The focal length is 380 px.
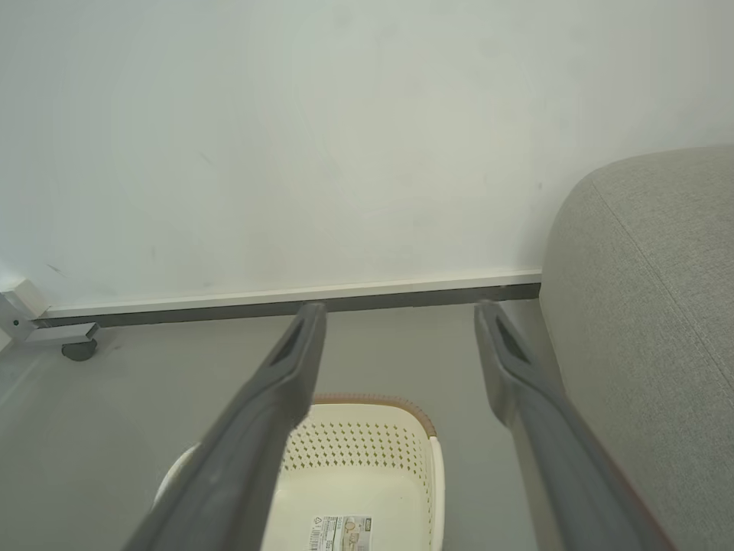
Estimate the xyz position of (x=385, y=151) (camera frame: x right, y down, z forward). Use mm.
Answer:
(32, -200, 621)

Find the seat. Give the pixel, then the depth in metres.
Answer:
(673, 305), 0.266 metres

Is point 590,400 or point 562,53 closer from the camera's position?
point 590,400

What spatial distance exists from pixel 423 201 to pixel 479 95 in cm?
18.5

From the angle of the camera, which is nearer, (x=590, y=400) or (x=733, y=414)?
(x=733, y=414)

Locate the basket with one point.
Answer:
[360,474]

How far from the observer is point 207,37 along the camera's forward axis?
1.883 feet

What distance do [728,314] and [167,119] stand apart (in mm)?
764

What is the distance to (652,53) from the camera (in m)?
0.477

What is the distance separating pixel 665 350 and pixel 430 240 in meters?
0.473

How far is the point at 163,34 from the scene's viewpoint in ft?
1.911

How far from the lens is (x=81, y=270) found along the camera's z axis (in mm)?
871

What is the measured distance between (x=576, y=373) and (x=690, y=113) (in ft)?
1.446

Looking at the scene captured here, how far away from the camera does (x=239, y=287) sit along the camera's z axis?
0.832 meters

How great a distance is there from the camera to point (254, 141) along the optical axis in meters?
0.650

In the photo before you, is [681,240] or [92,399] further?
[92,399]

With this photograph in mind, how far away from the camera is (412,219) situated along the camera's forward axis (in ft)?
2.229

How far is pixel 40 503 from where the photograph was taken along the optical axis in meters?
0.623

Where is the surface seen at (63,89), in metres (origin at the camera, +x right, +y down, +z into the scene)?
(-0.482, -0.294, 0.653)
